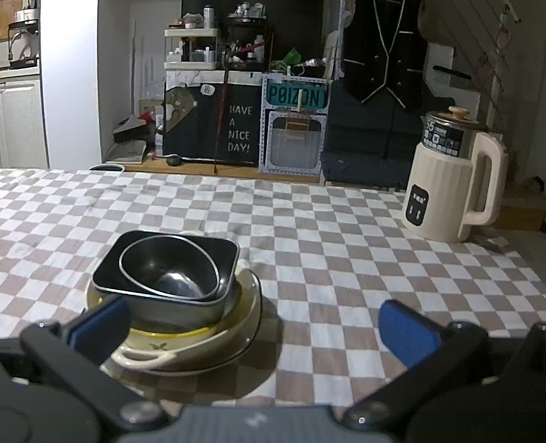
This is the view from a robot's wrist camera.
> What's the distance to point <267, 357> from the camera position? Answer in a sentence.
Point <267, 357> sits about 42 centimeters away.
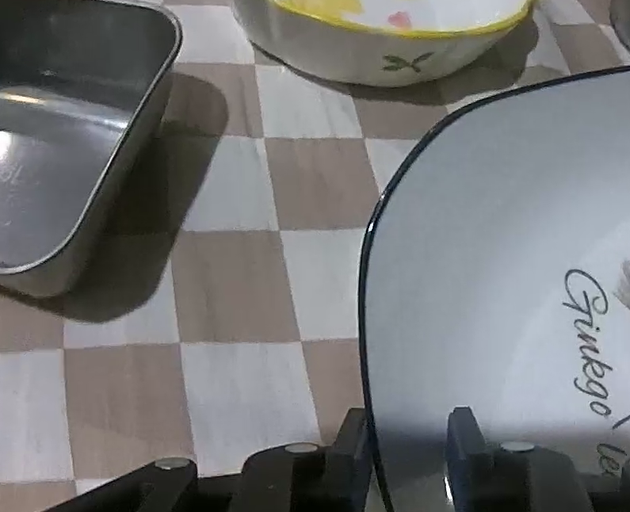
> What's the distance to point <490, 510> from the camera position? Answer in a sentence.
Point <490, 510> sits about 9 centimeters away.
